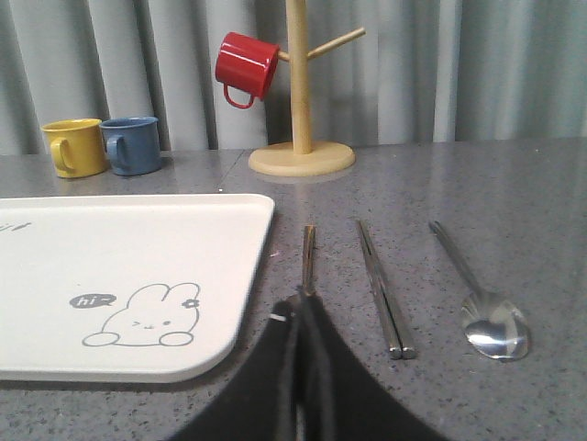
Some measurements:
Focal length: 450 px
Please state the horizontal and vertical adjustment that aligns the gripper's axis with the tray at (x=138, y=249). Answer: left by 13.5cm, then down by 9.8cm
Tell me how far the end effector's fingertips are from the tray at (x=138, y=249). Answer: 30.4cm
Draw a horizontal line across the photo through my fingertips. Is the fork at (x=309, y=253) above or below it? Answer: above
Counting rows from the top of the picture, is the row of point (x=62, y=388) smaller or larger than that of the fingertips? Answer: larger
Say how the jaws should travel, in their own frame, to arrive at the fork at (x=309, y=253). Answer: right by 1.1cm, then down by 9.2cm, then forward by 23.5cm
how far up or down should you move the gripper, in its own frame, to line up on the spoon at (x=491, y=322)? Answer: down by 8.8cm
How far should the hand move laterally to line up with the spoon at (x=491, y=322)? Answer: right by 11.7cm
